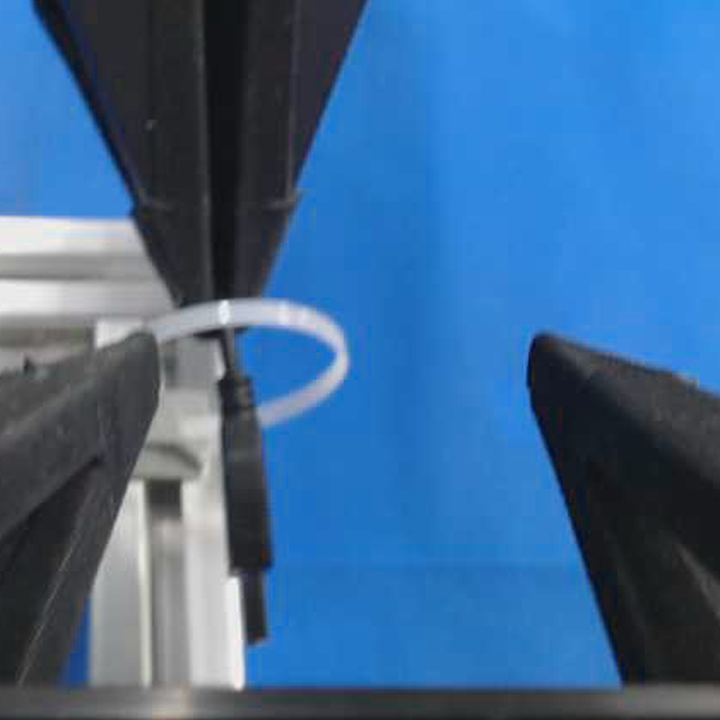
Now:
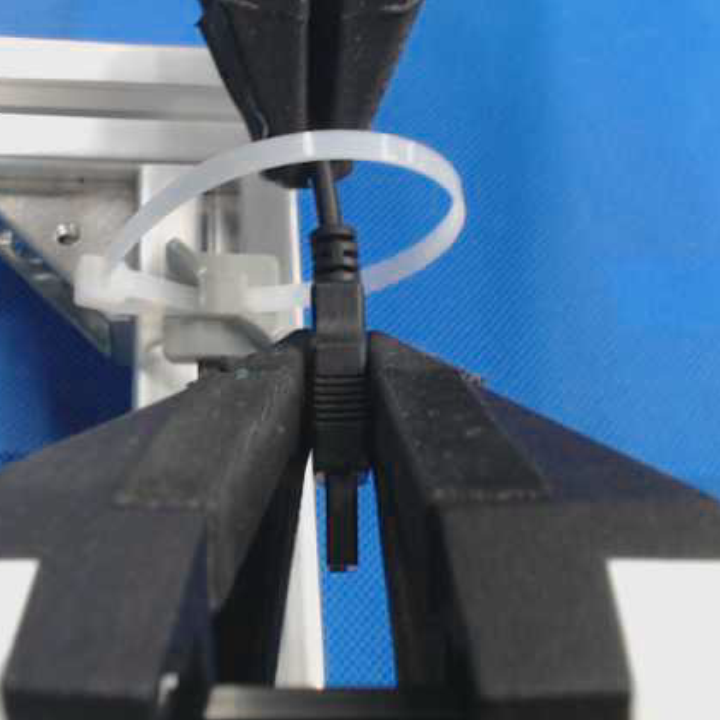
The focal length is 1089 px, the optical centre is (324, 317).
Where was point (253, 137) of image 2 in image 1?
[176, 307]
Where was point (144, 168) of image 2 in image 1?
[97, 325]
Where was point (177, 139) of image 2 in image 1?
[122, 298]
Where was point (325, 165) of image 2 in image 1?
[232, 325]
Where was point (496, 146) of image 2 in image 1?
[389, 290]
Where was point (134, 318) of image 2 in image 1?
hidden
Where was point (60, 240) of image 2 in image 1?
hidden
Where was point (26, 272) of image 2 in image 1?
hidden
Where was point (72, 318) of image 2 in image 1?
hidden
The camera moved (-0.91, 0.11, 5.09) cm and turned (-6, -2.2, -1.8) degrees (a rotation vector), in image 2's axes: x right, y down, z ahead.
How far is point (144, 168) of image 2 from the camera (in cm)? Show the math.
In image 1: (97, 325)
Lens distortion: small
With the camera's turn undone = (97, 325) rotated by (6, 2.2, 1.8) degrees = (141, 204)
Disparity in y = 204 − 168 = 36 px
Pixels from centre = 204 − 317 = -113 px
Depth = (focal length × move down − pixels from centre × move ahead) ÷ disparity = (1089 × 0.11 − (-113) × 5.09) ÷ 36 = (119.79 − (-575.17)) ÷ 36 = 694.96 ÷ 36 = 19.3 cm
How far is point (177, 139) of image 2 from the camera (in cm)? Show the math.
In image 1: (122, 298)
Lens distortion: small
With the camera's turn undone = (122, 298) rotated by (6, 2.2, 1.8) degrees = (166, 178)
Disparity in y = 178 − 139 = 39 px
Pixels from centre = 178 − 317 = -139 px
Depth = (focal length × move down − pixels from centre × move ahead) ÷ disparity = (1089 × 0.11 − (-139) × 5.09) ÷ 39 = (119.79 − (-707.51)) ÷ 39 = 827.3 ÷ 39 = 21.2 cm
